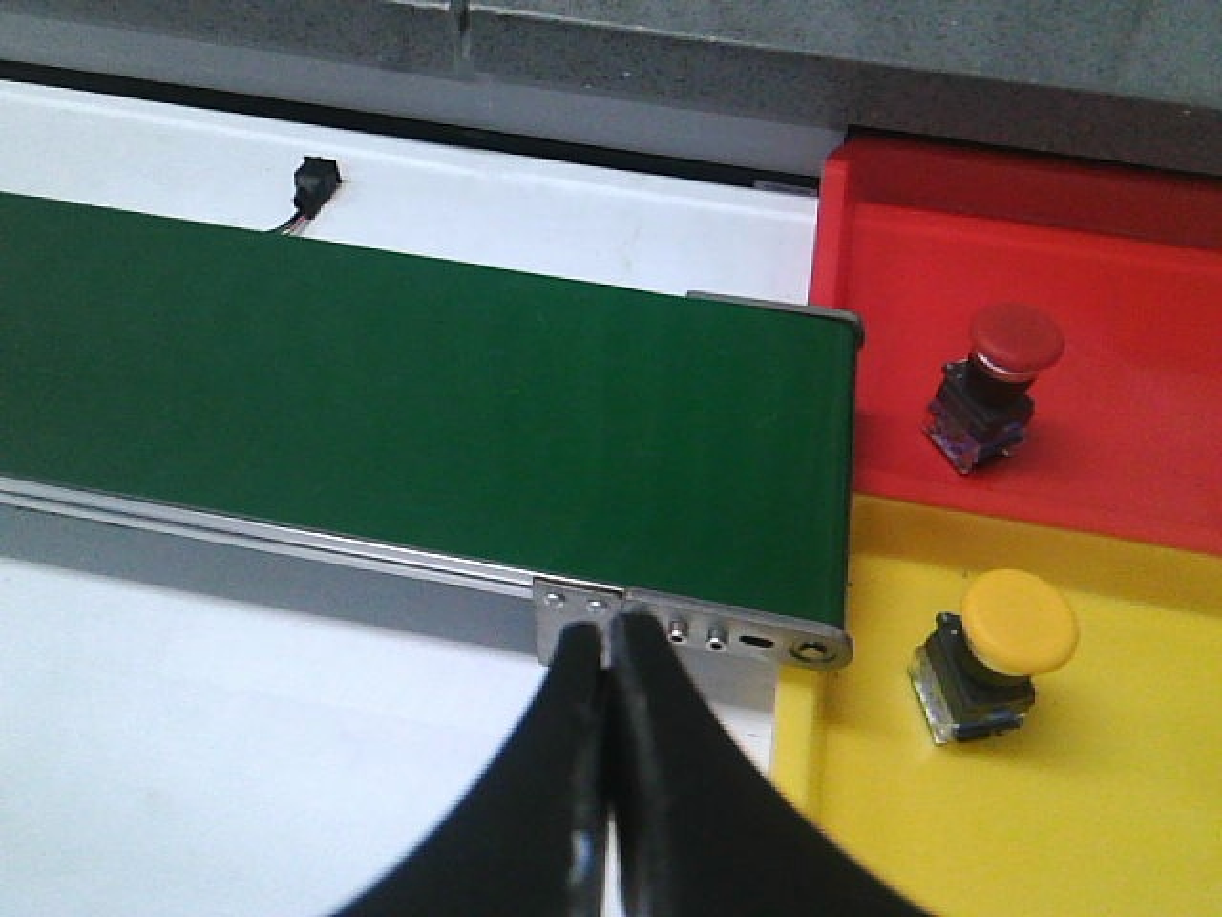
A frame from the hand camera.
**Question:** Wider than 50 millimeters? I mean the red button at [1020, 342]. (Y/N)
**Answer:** N

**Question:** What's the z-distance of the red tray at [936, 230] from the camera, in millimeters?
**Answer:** 548 millimeters

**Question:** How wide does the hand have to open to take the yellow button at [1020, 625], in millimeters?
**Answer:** 37 millimeters

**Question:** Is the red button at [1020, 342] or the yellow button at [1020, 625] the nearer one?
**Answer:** the yellow button

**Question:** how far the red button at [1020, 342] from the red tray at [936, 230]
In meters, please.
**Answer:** 0.178 meters

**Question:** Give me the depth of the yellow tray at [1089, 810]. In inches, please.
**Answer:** 13.9 inches

